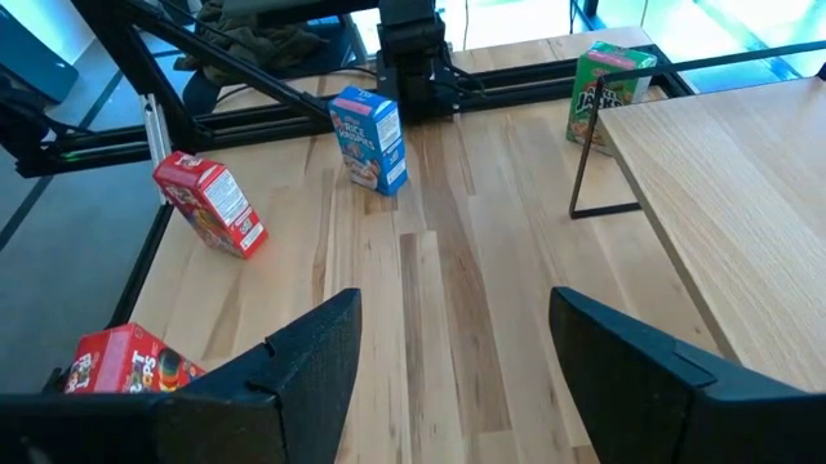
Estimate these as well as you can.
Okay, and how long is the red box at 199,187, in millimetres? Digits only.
136
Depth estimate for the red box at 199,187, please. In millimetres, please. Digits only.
421
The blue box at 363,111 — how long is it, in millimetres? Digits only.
129
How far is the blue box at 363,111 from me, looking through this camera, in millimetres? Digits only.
462
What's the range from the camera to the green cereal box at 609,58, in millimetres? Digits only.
470
